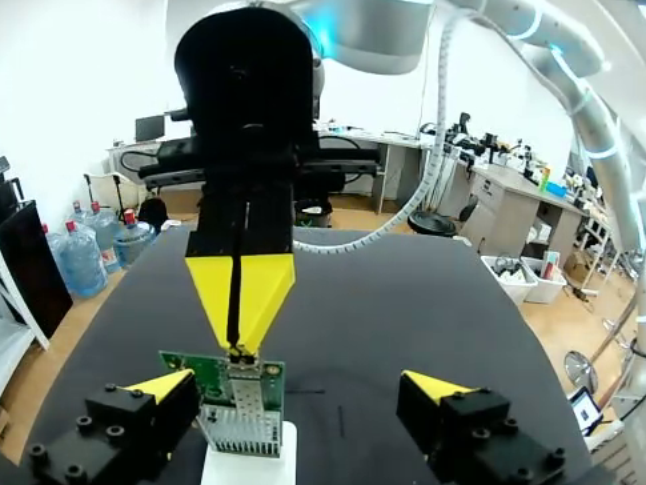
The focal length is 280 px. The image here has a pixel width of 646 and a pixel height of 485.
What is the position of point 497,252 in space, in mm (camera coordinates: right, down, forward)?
(1262, 38, 1740)

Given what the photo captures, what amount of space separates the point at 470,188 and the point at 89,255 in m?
2.572

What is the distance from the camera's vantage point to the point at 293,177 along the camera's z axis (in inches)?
5.80

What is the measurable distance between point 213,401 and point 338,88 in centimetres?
282.5

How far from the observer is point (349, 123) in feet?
8.525

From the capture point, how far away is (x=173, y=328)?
12.19 inches

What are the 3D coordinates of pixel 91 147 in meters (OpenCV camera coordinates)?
(-1.932, -0.895, 1.685)

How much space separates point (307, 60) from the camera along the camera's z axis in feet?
0.374

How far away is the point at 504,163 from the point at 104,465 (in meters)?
3.129

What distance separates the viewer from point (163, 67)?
2187 millimetres

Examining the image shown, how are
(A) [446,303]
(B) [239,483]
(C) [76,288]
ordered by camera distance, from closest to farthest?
(B) [239,483] → (A) [446,303] → (C) [76,288]

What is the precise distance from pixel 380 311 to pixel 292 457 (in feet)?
0.774

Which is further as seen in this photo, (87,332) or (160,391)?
(87,332)

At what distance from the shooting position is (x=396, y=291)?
42.4 cm

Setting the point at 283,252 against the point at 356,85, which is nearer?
the point at 283,252

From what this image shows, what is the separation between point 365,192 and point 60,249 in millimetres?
2715

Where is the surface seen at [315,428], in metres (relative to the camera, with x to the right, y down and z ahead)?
(-0.004, 0.175, 0.224)

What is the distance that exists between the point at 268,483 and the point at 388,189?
2.861 metres

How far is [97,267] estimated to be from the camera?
130.5 cm

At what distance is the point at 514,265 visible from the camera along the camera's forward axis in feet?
5.493

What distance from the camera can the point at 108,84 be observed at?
5.610 ft

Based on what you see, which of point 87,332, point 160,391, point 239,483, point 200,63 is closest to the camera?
point 160,391

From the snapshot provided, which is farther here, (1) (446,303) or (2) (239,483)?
(1) (446,303)
